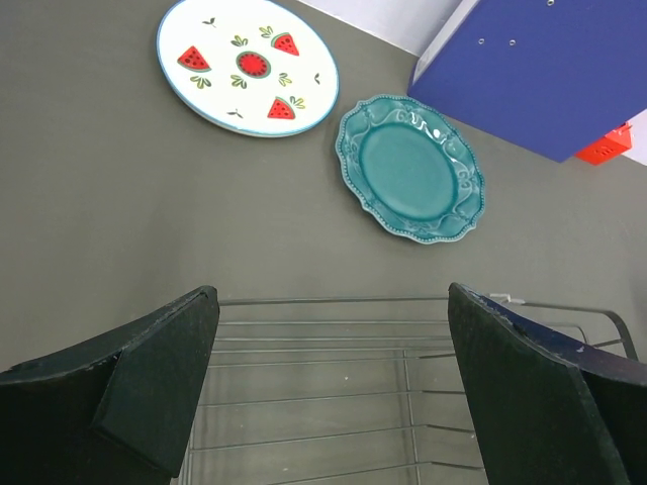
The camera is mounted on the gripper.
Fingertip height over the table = 22.6 centimetres
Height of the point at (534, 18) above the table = 16.3 centimetres
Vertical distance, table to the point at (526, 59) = 12.1 centimetres
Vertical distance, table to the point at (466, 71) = 7.4 centimetres
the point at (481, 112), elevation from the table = 2.8 centimetres
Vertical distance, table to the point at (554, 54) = 14.1 centimetres
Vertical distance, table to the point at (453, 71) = 6.6 centimetres
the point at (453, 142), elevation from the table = 1.8 centimetres
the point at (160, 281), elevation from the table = 0.0 centimetres
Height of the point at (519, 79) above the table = 9.5 centimetres
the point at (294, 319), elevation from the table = 0.0 centimetres
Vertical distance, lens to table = 36.1 centimetres
